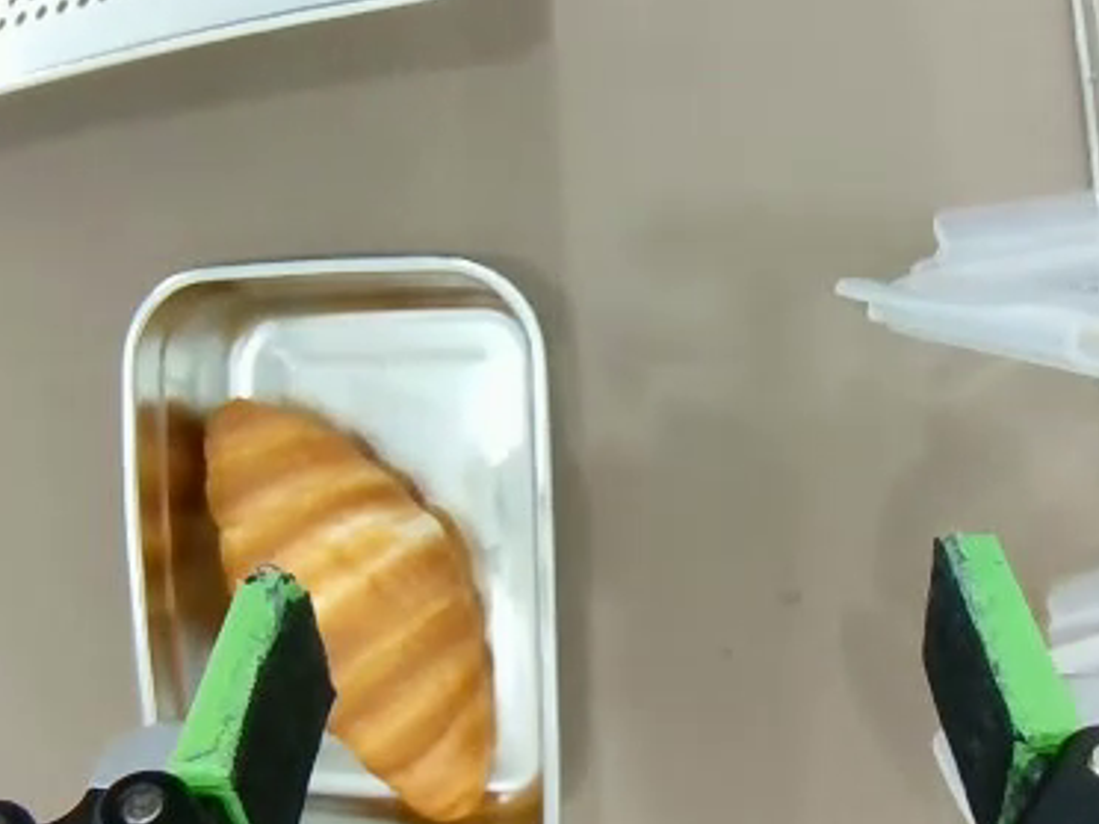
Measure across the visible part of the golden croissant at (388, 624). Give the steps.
Real span ≈ 14.0 cm
Edges: (238, 403), (489, 772)
Apparent span = √((489 − 238)² + (772 − 403)²) = 446 px
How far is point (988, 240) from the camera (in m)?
0.31
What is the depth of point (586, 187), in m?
0.34
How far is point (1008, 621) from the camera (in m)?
0.11
